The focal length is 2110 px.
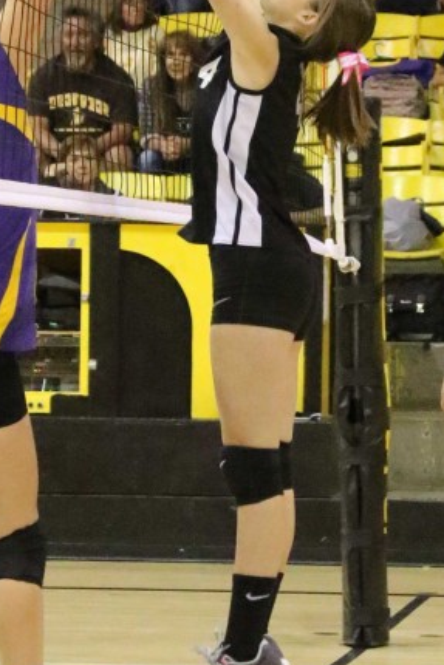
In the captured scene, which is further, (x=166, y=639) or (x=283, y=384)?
(x=166, y=639)

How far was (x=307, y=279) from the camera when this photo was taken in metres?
5.36

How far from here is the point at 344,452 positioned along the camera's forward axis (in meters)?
7.83

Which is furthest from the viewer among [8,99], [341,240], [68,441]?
[68,441]

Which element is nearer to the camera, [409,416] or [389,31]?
[409,416]

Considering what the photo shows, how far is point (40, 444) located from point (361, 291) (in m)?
3.11

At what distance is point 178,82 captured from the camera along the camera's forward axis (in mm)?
8310

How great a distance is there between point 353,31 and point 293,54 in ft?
0.52

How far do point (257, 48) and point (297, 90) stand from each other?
0.80 ft

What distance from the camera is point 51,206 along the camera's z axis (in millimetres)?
4829

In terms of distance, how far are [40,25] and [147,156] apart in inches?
177

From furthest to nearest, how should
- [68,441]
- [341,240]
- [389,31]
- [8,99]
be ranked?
1. [389,31]
2. [68,441]
3. [341,240]
4. [8,99]

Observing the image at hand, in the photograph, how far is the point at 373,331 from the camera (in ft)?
25.6

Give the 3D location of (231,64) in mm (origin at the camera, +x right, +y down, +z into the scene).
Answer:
(23, -660, 5162)

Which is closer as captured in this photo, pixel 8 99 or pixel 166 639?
pixel 8 99

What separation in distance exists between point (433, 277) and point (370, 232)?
3.24 meters

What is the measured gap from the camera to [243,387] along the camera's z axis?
5.30m

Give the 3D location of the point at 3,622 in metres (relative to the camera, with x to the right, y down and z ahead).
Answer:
(-0.49, 0.65, 4.78)

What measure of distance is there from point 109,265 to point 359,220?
273 centimetres

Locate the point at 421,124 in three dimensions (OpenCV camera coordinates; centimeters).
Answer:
(119, -124, 1254)

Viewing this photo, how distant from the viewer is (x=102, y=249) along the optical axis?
10395 mm

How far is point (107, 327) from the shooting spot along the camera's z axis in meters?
10.4

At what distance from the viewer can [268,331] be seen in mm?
5246
